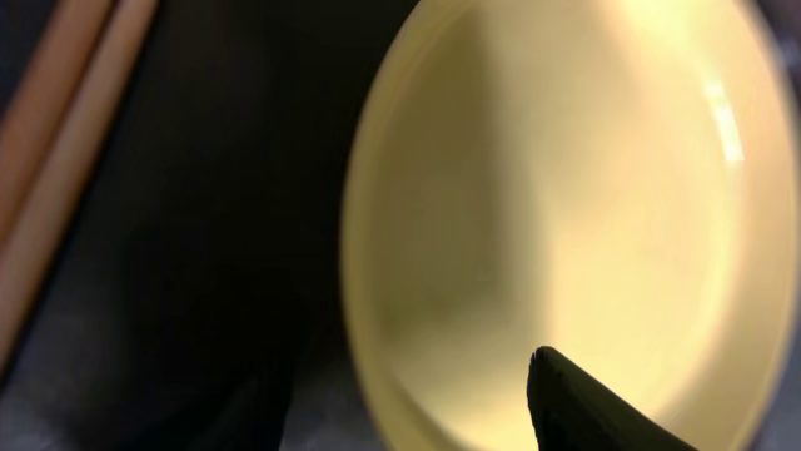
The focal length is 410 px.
For alignment with the yellow plate located at (571, 194), the direction of travel is right.
From the hand camera's perspective, the yellow plate located at (571, 194) is offset from the gripper centerline by 2.2 centimeters up.
Along the camera's viewing axis, the yellow plate located at (571, 194) is 13.5 centimeters out.
